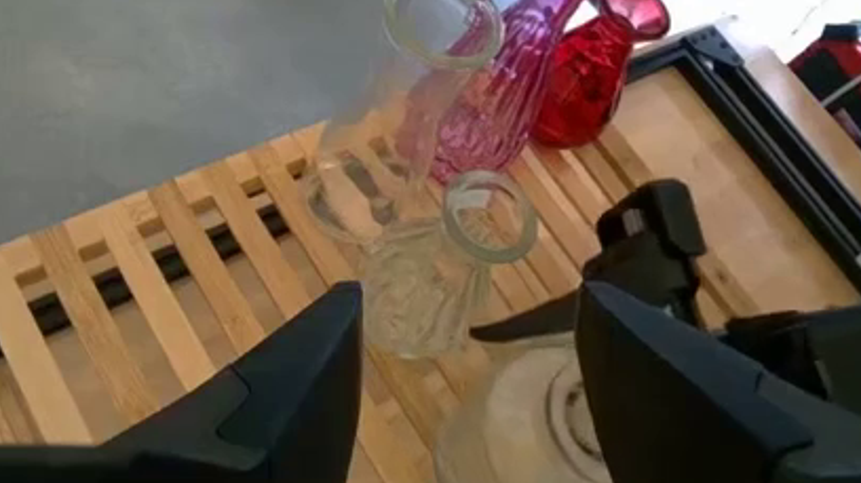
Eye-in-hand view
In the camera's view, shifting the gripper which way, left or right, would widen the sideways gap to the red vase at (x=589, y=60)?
left
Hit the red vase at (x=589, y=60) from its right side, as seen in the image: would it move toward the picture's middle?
yes
